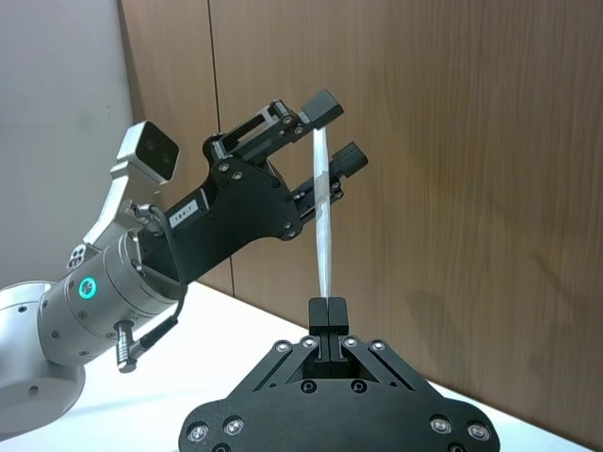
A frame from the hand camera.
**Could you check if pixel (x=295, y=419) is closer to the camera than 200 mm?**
Yes.

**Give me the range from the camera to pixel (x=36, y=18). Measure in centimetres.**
Approximately 71.9 cm.

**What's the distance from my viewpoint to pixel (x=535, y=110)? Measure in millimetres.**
About 312 mm.

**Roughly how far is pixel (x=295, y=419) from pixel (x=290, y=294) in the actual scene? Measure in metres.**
Approximately 0.496 m.

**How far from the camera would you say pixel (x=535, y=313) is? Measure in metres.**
I'd say 0.342 m.

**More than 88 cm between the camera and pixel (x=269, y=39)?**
No.

